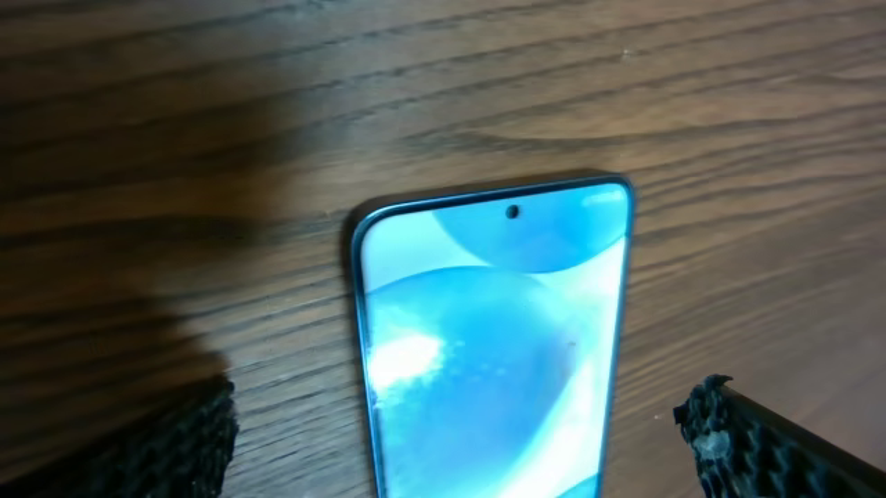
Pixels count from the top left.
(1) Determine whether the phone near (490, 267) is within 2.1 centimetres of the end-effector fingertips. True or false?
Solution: False
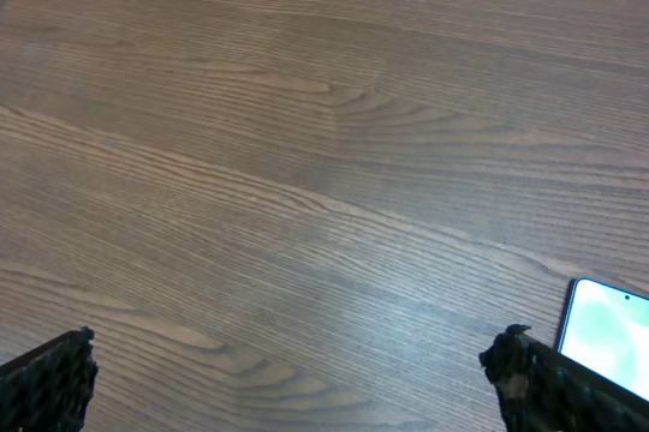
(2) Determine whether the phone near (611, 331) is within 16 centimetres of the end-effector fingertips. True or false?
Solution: False
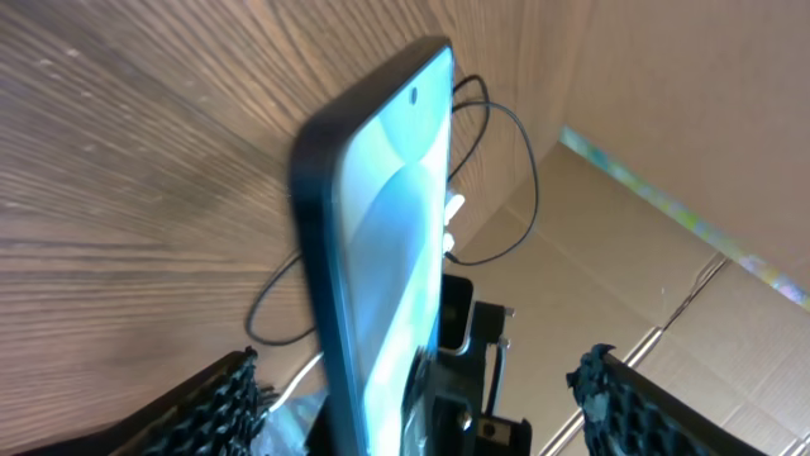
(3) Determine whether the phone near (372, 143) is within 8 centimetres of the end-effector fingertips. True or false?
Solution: True
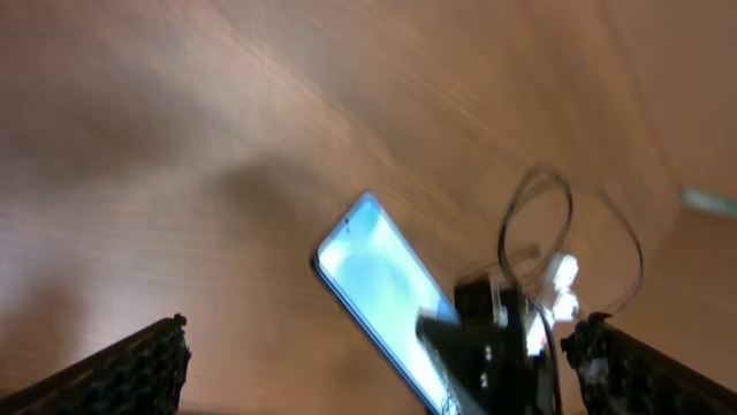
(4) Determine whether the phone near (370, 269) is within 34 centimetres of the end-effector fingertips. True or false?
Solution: True
